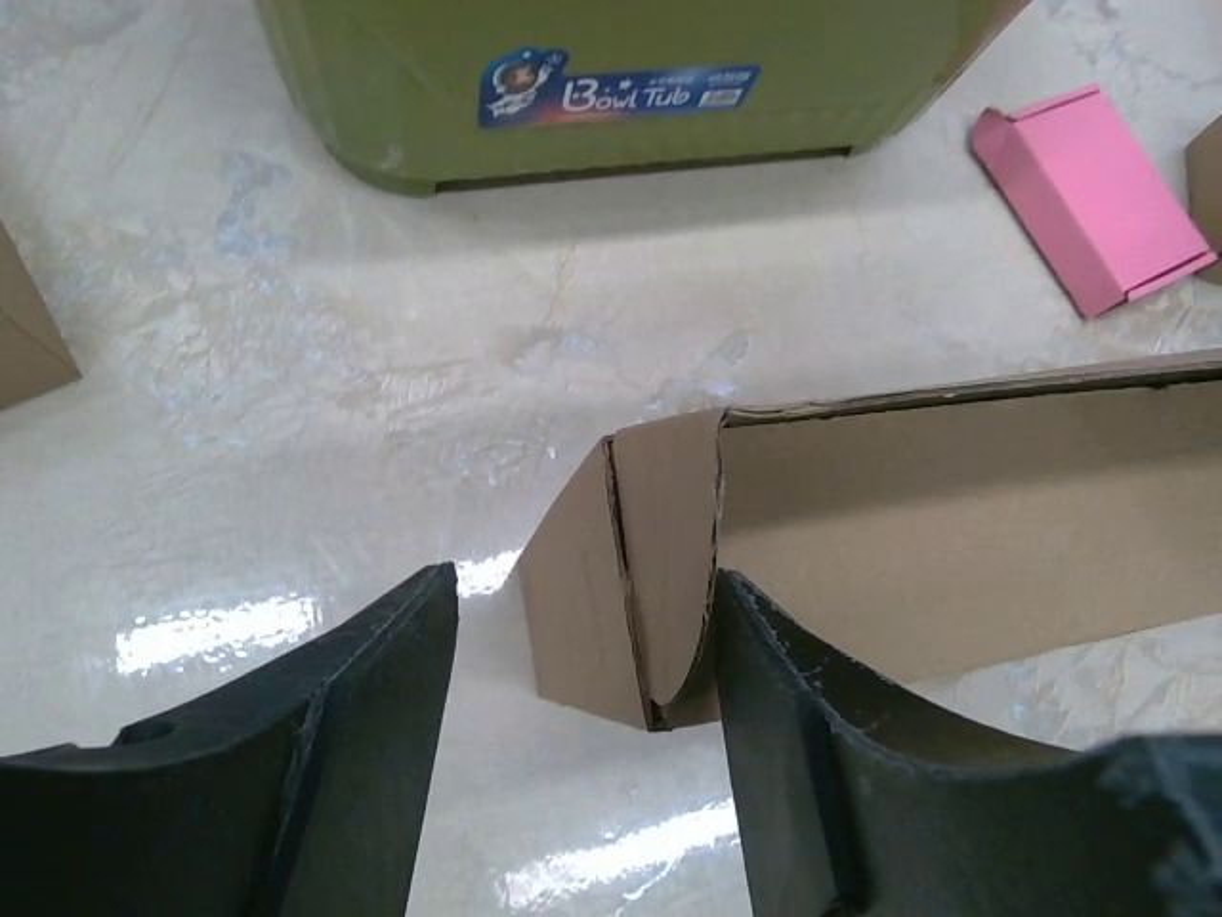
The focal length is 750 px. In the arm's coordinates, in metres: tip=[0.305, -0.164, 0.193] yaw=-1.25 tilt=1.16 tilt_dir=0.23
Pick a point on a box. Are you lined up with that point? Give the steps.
Box: pixel (986, 524)
Going straight down, the gripper lands at: (517, 649)
Error right in the picture: about 0.094 m
Error up in the picture: about 0.017 m
Picture right, in the arm's axes = (cos(yaw), sin(yaw)) = (cos(-1.25), sin(-1.25)) = (0.315, -0.949)
Picture up, in the arm's axes = (-sin(yaw), cos(yaw)) = (0.949, 0.315)
Move = error right * picture right + error up * picture up = 0.094 * (0.315, -0.949) + 0.017 * (0.949, 0.315) = (0.046, -0.084) m
Goal = tip + move = (0.305, -0.164) + (0.046, -0.084) = (0.351, -0.248) m
Length of the move = sqrt(0.046^2 + (-0.084)^2) = 0.096 m
Lined up (within 0.02 m)? 0.096 >= 0.02, so no
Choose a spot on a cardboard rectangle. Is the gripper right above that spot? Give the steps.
Cardboard rectangle: pixel (1104, 220)
Going straight down, the gripper lands at: (517, 649)
Error right in the picture: about 0.323 m
Error up in the picture: about 0.240 m
Picture right, in the arm's axes = (cos(yaw), sin(yaw)) = (cos(-1.25), sin(-1.25)) = (0.315, -0.949)
Picture up, in the arm's axes = (-sin(yaw), cos(yaw)) = (0.949, 0.315)
Move = error right * picture right + error up * picture up = 0.323 * (0.315, -0.949) + 0.240 * (0.949, 0.315) = (0.330, -0.231) m
Goal = tip + move = (0.305, -0.164) + (0.330, -0.231) = (0.635, -0.395) m
Length of the move = sqrt(0.330^2 + (-0.231)^2) = 0.403 m
Lined up (within 0.02 m)? 0.403 >= 0.02, so no
